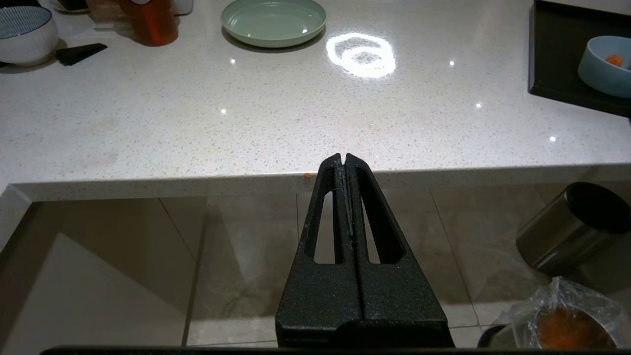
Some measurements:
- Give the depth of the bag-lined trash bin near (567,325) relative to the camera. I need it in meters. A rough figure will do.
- The depth is 0.85 meters.
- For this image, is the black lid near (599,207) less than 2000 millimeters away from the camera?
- Yes
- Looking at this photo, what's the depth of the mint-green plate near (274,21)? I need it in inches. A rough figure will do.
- Maybe 25 inches.
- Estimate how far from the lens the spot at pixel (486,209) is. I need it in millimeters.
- Around 1433 millimeters.
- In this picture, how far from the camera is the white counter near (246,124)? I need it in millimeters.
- About 447 millimeters from the camera.
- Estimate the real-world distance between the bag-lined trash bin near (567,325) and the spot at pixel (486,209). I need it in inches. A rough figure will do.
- Estimated: 25 inches.
